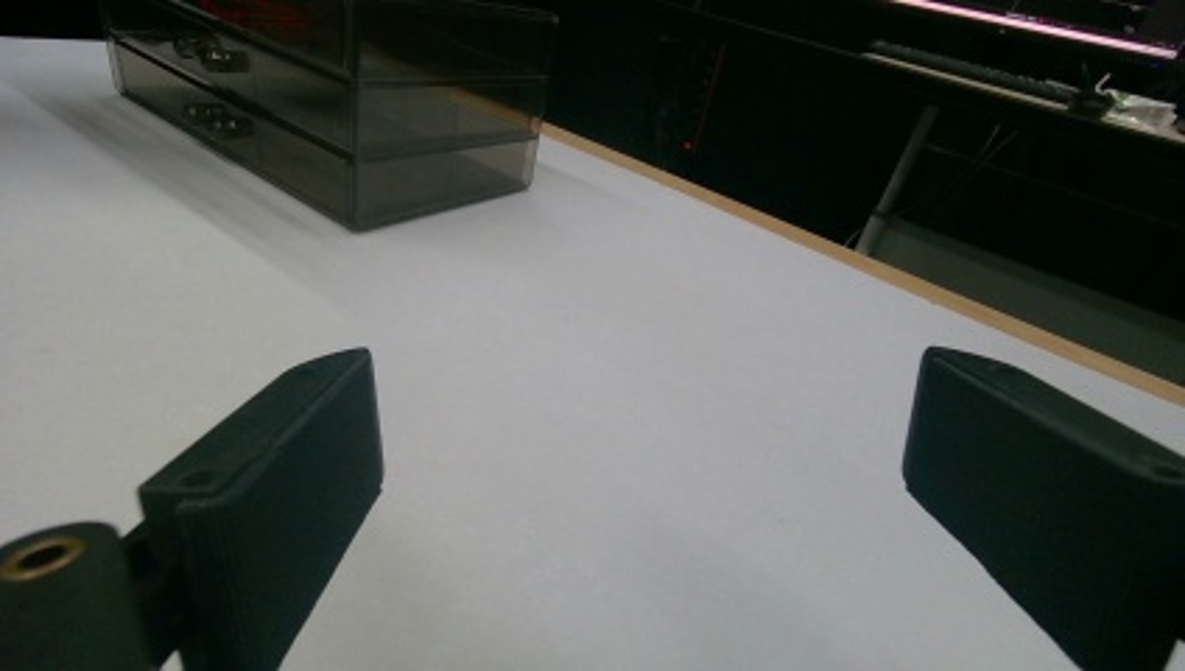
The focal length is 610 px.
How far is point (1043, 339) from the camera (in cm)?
40.2
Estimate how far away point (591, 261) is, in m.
0.321
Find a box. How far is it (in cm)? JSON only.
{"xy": [336, 96], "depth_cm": 26.5}
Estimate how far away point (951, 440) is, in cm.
8.8
